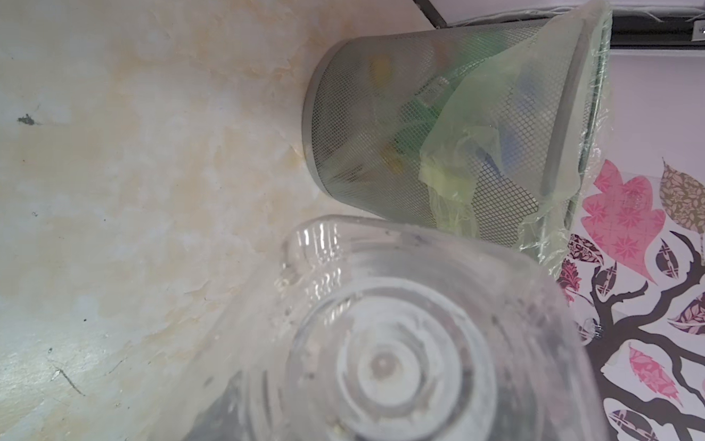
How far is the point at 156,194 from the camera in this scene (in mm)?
315

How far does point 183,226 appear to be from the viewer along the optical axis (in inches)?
13.48

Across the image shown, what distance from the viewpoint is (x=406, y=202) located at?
0.362m

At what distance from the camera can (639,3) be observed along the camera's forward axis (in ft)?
1.678

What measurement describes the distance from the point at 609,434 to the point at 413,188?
534mm

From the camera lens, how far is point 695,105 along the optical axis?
510 millimetres

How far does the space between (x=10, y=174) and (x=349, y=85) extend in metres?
0.288

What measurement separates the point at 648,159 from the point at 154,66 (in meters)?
0.682

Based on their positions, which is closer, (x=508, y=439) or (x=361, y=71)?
(x=508, y=439)

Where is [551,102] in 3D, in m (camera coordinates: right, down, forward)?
(0.142, -0.079, 0.243)

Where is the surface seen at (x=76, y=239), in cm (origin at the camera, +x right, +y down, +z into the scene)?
(-20.7, 1.2, 27.8)

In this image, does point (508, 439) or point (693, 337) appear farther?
point (693, 337)

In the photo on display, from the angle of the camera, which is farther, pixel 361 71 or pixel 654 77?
pixel 654 77

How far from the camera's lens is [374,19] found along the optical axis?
486mm

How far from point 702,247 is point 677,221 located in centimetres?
4.4

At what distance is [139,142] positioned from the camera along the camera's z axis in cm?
29.2

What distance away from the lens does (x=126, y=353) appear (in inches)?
13.08

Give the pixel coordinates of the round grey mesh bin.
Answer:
(374,108)
